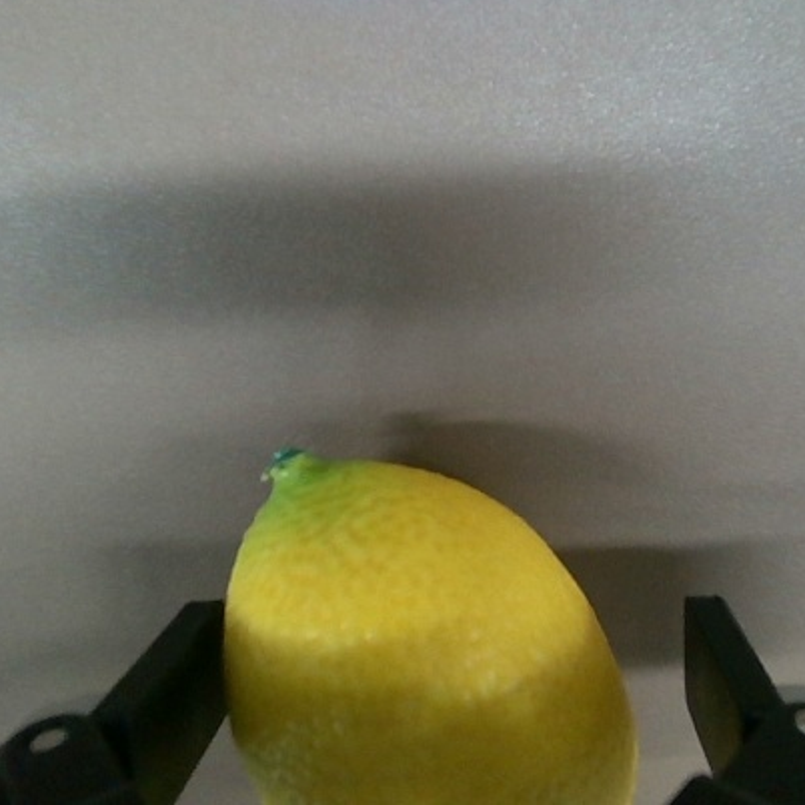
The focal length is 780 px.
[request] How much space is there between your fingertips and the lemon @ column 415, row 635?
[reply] 48 mm
